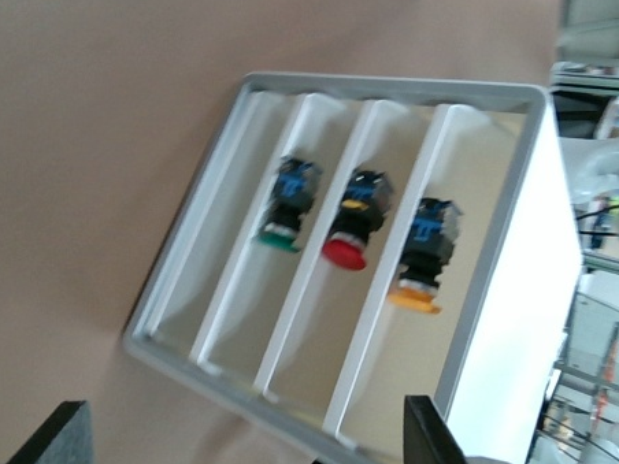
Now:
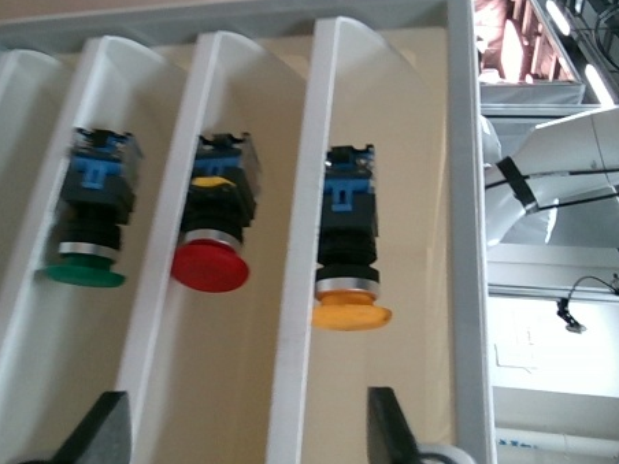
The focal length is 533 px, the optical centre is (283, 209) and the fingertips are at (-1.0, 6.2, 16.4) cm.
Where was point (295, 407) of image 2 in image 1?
[361, 349]
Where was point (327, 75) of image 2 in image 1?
[432, 149]
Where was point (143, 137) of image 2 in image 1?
[325, 159]
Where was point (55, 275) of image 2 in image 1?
[262, 241]
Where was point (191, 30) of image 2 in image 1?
[364, 95]
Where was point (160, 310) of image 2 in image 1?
[310, 275]
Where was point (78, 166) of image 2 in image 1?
[281, 180]
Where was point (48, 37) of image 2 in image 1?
[280, 85]
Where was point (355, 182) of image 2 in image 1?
[434, 223]
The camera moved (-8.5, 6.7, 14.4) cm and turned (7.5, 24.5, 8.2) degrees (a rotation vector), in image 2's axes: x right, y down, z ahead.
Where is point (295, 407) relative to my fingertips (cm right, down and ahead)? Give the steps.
In image 1: (361, 349)
Lens distortion: small
Without the rotation = (361, 349) rotated by (-7.5, -24.5, -8.2) degrees = (154, 435)
Parallax in x = 154 - 295 = -141 px
Pixels from centre = 154 - 283 = -129 px
Depth = (focal length · move right - pixels from centre · move ahead) / parallax = (533 · (-8.5) - (-129) · 14.4) / (-141) = (-4530.5 - (-1857.6)) / (-141) = -2672.9 / (-141) = 19.0 cm
Right of the camera = (x - centre x) · depth / focal length = (295 - 283) · 19.0 / 533 = 0.4 cm
Down from the camera = (y - centre y) · depth / focal length = (407 - 209) · 19.0 / 533 = 7.1 cm
From the fingertips = (right, down, depth) - fingertips = (0.4, 7.1, 19.0) - (-1.0, 6.2, 16.4) = (1.4, 0.9, 2.6) cm
Would closing now pinch that exact spot? no
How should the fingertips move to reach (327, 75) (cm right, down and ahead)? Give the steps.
In image 1: (432, 149)
Lens distortion: small
Without the rotation = (432, 149) rotated by (-7.5, -24.5, -8.2) degrees = (195, 217)
Parallax in y = 217 - 75 = 142 px
Pixels from centre = 217 - 209 = 8 px
Depth = (focal length · move down - pixels from centre · move ahead) / parallax = (533 · 6.7 - 8 · 14.4) / 142 = (3571.1 - 115.2) / 142 = 3455.9 / 142 = 24.3 cm
Right of the camera = (x - centre x) · depth / focal length = (327 - 283) · 24.3 / 533 = 2.0 cm
Down from the camera = (y - centre y) · depth / focal length = (75 - 209) · 24.3 / 533 = -6.1 cm
From the fingertips = (right, down, depth) - fingertips = (2.0, -6.1, 24.3) - (-1.0, 6.2, 16.4) = (3.0, -12.3, 7.9) cm
Would closing now pinch that exact spot? no
